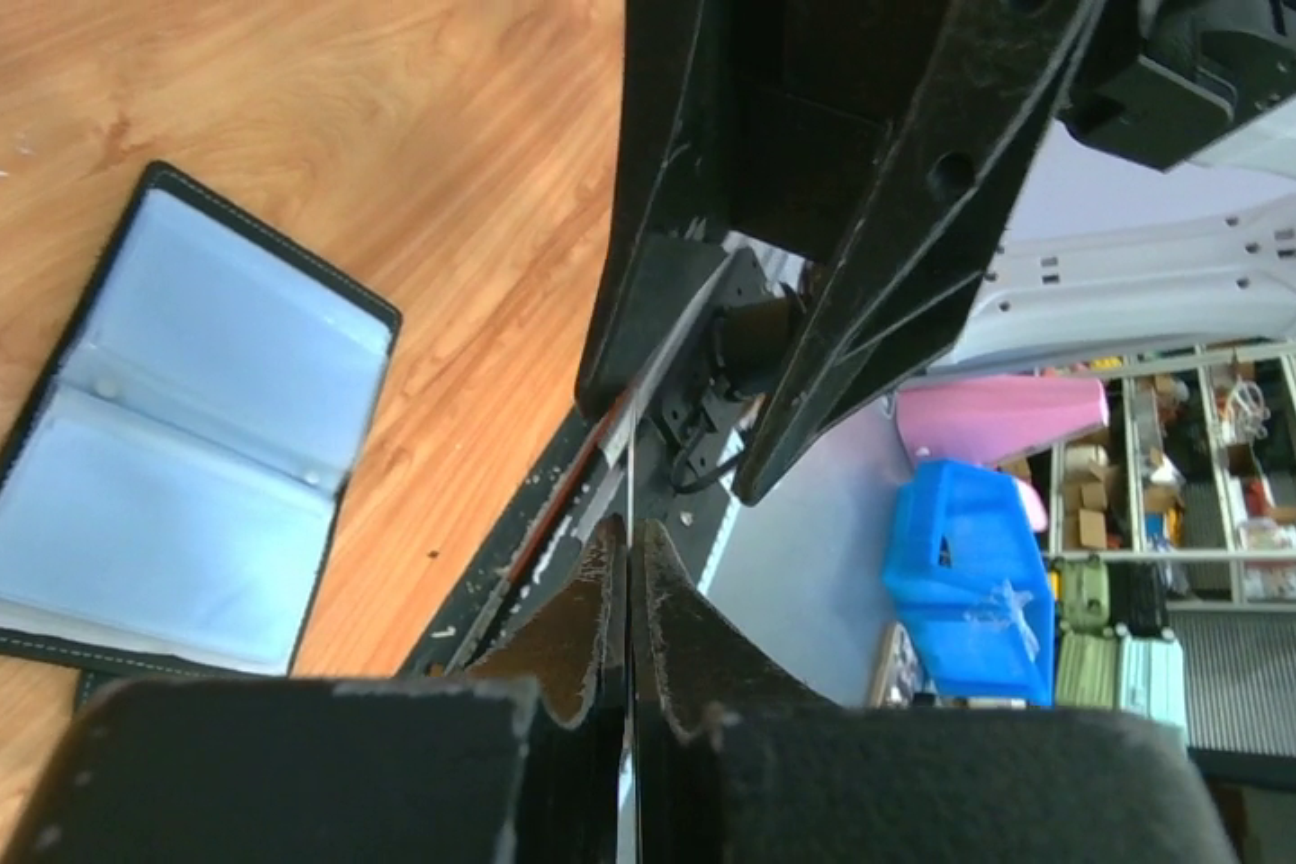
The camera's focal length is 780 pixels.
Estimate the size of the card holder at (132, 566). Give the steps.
True size ≈ 15.5 cm
Edge pixels: (88, 668), (303, 250)
Size in the image = √((303 - 88)² + (668 - 250)²) = 470 px
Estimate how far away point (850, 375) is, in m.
0.173
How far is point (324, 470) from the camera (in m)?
0.285
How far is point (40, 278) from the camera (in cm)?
22.7
